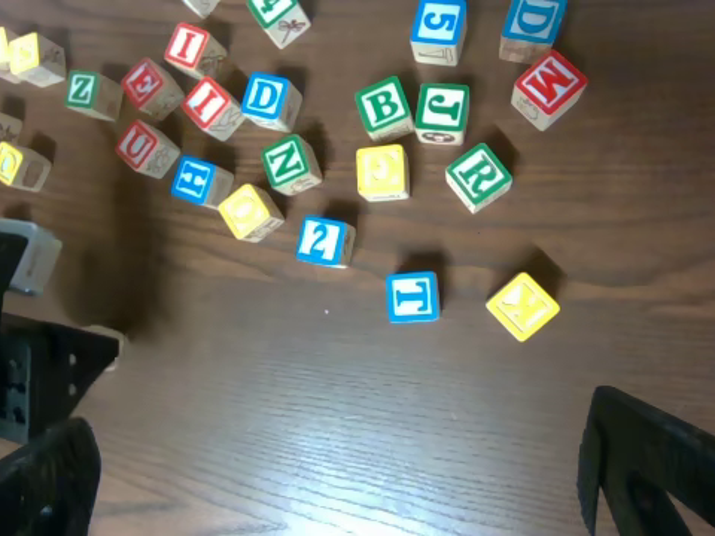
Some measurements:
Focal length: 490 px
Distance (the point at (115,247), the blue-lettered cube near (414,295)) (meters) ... 0.255
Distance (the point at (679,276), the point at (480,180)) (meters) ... 0.131
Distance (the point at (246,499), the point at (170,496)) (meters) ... 0.066
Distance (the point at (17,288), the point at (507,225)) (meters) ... 0.309
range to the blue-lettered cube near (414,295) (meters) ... 0.303
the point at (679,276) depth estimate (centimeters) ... 30.0
